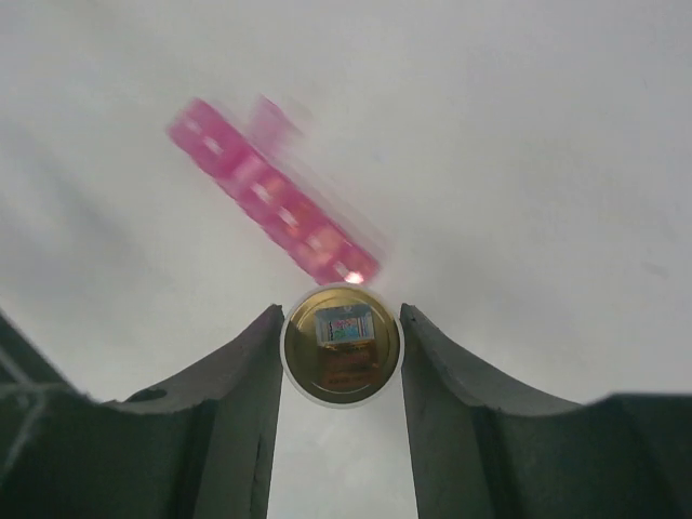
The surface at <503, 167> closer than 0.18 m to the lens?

no

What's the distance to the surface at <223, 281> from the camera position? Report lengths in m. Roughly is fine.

0.34 m

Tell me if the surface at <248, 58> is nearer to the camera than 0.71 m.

yes

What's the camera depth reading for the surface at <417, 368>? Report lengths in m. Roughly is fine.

0.11 m

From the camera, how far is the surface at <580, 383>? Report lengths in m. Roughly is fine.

0.28 m

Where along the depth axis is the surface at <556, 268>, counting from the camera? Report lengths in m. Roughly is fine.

0.29 m

